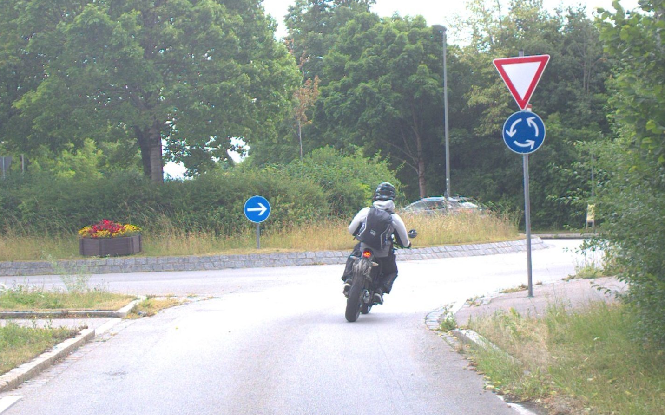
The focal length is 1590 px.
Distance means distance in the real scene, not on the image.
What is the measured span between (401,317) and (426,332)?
2.82 metres

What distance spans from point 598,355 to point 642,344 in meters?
0.46

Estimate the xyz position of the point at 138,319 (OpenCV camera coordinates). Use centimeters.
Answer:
(-260, 148, 2124)

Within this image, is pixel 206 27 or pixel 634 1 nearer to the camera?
pixel 634 1

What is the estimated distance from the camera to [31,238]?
3600 centimetres

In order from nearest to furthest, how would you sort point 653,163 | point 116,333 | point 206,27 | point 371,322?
1. point 653,163
2. point 116,333
3. point 371,322
4. point 206,27

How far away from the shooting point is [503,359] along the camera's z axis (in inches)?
542

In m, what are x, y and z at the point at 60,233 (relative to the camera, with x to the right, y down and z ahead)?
(-6.56, 0.63, 38.26)

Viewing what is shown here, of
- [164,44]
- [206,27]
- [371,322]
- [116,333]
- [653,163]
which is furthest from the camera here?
[164,44]

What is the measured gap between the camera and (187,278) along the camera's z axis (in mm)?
31613

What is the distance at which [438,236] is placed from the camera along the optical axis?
37603 mm

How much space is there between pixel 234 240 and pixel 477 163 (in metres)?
31.4

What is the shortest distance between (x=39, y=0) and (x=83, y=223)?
537 cm

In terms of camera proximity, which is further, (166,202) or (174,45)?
(174,45)

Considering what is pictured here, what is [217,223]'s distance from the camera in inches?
1486

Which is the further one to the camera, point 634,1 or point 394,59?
point 394,59

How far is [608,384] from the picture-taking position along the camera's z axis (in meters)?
13.0

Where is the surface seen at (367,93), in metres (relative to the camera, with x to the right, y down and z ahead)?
(1.47, -4.69, 65.89)

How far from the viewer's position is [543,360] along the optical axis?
1432 centimetres

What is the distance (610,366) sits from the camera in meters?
13.5

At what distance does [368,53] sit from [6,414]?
5786 centimetres

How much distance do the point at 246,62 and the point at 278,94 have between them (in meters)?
1.24

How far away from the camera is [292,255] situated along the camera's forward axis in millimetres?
34610
